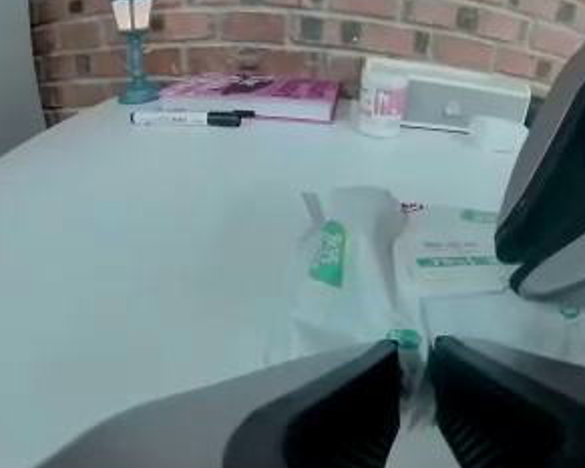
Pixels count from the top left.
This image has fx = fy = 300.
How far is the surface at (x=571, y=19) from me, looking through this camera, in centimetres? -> 30.2 centimetres
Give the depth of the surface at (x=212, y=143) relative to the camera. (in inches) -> 12.9 inches
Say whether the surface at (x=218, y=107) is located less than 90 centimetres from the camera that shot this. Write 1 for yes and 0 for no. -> 1
